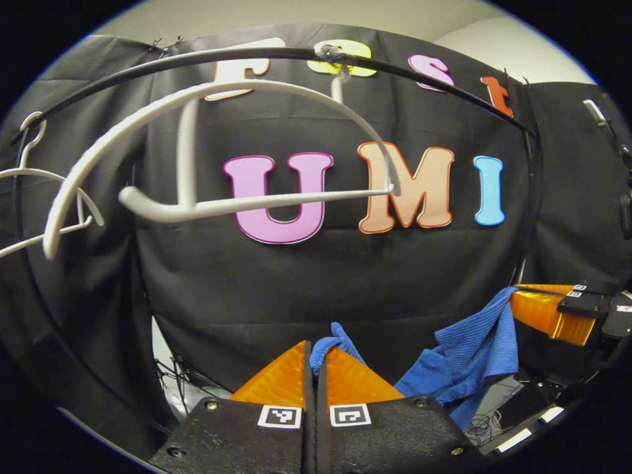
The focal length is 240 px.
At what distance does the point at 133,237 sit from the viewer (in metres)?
0.57

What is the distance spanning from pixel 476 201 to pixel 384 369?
2.481 ft

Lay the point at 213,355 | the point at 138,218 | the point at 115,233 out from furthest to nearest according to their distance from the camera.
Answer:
the point at 213,355 > the point at 138,218 > the point at 115,233

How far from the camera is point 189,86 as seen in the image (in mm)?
545

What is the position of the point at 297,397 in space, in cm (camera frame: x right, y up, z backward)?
(-0.7, -7.3, -7.2)

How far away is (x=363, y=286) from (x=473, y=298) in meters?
0.41

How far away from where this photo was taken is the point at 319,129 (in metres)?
0.58

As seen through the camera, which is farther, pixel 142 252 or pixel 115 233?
pixel 142 252

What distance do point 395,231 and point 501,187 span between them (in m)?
0.46

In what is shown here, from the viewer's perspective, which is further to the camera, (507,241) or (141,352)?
(507,241)

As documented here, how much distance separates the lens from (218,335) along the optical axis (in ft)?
2.23

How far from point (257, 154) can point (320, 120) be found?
0.698 ft

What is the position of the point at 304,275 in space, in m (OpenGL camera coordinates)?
(-0.033, -0.127, -0.666)

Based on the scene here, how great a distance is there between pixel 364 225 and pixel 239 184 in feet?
1.23

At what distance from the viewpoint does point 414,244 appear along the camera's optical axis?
2.156 ft

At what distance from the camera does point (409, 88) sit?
22.27 inches

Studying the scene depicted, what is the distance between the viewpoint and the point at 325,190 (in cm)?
62.3

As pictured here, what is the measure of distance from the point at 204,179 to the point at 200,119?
22.6 centimetres

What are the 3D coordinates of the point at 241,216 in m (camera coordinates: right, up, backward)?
(-0.207, 0.064, -0.616)

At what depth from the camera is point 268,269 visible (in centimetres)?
65.0

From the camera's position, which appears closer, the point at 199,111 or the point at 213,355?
the point at 199,111

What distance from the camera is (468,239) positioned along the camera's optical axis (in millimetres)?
644

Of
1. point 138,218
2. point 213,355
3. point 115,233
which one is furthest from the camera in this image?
point 213,355
